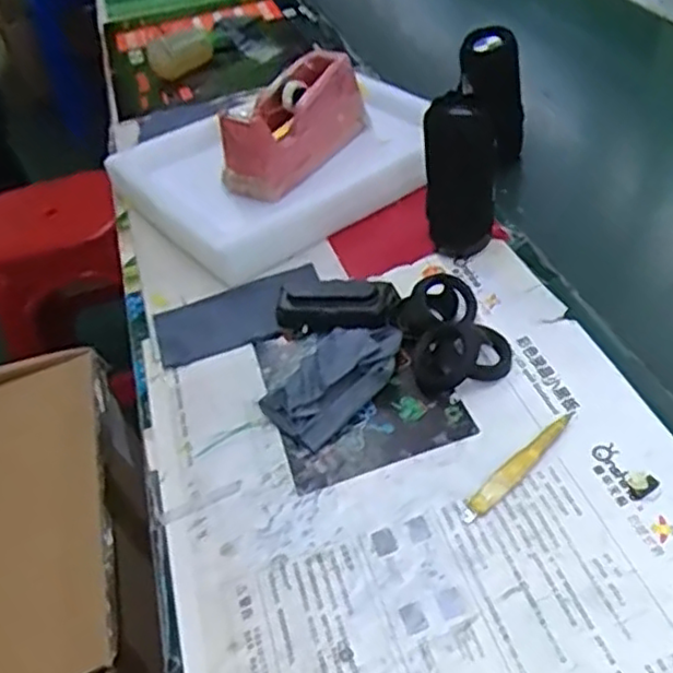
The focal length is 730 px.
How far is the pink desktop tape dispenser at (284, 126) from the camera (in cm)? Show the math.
Edge pixels: (222, 178), (357, 81)
True size across the view ≈ 19.6 cm
Size in the image = sqrt((357 - 222)^2 + (178 - 81)^2) = 166 px
Depth = focal length * true size / size in the image = 730 * 19.6 / 166 = 86.2 cm
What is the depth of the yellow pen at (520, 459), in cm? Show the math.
Edge pixels: (469, 511), (573, 414)
True size across the view ≈ 10.5 cm
Size in the image = sqrt((573 - 469)^2 + (511 - 414)^2) = 142 px
Depth = focal length * true size / size in the image = 730 * 10.5 / 142 = 54.0 cm
